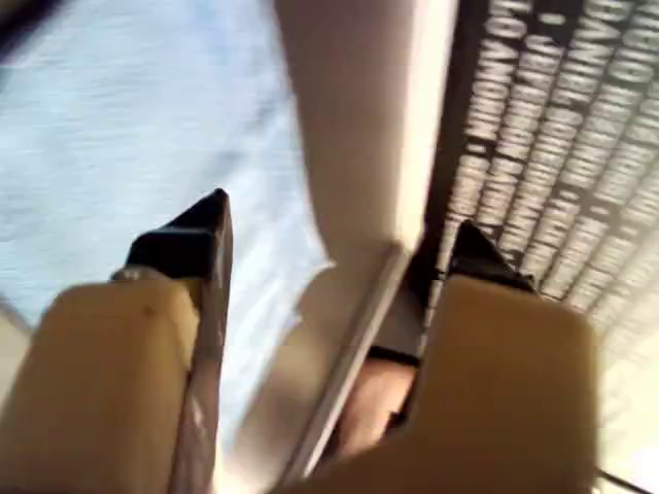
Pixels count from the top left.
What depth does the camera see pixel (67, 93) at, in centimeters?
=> 14.7 centimeters
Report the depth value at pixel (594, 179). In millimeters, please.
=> 664 millimeters
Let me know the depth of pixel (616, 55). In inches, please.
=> 20.8 inches
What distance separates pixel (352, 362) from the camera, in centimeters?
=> 73.0 centimeters
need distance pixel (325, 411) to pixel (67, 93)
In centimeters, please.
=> 60.5 centimeters
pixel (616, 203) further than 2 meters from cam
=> no
